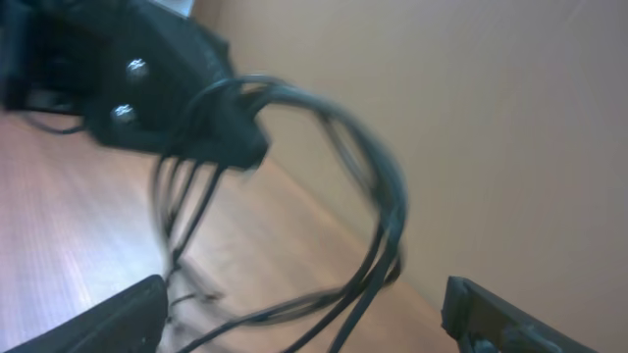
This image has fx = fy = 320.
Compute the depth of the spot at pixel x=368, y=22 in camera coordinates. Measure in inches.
It's about 25.9 inches away.
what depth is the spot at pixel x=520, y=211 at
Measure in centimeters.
54.2 centimeters, roughly.
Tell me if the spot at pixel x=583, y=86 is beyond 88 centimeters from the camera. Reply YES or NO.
NO
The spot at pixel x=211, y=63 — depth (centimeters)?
It's roughly 14.2 centimeters from the lens.
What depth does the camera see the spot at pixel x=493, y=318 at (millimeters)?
It's 72 millimeters away.
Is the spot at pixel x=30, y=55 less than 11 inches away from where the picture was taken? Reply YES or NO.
YES
